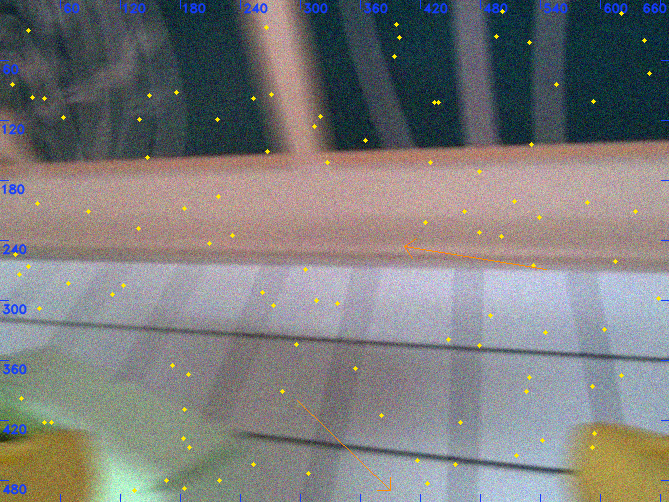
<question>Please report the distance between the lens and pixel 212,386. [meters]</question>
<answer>about 0.452m</answer>
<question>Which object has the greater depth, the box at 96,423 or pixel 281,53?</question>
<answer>pixel 281,53</answer>
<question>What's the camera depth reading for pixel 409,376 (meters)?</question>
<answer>about 0.429m</answer>
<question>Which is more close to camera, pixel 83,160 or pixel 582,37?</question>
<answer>pixel 582,37</answer>
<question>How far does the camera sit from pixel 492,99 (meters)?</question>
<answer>about 0.433m</answer>
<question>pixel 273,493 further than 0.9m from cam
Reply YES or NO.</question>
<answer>NO</answer>
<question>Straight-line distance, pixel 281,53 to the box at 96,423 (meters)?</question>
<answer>about 0.345m</answer>
